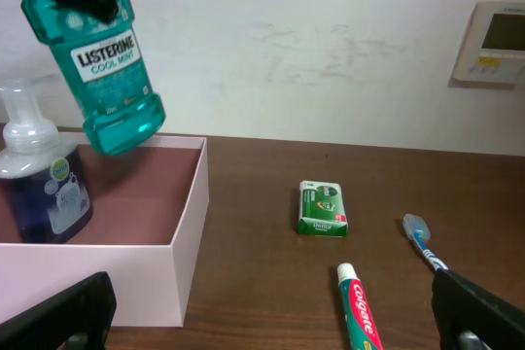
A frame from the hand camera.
1. the green carton, width
Reply in plain English.
Best guess: 2.0 inches.
2. Check which of the toothpaste tube and the green carton is farther from the camera. Reply in plain English.
The more distant is the green carton.
